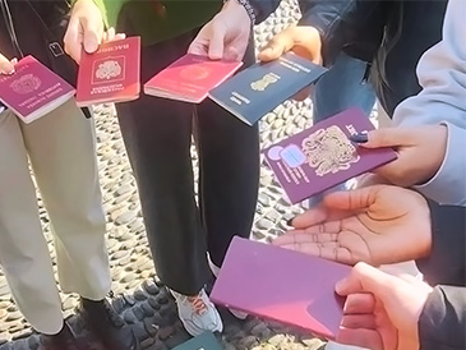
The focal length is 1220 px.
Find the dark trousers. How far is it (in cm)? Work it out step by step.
Position in the image: (175, 173)
Edges: (170, 40), (203, 285)
Apparent size = √((203 - 170)² + (285 - 40)²) = 247 px
True size ≈ 64.1 cm
Distance = focal length · true size / apparent size = 1220 · 64.1 / 247 = 316.6 cm
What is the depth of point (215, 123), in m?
3.079
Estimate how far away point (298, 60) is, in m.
2.775
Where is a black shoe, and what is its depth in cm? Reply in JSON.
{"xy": [111, 331], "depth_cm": 335.2}
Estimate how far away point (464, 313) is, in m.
2.183
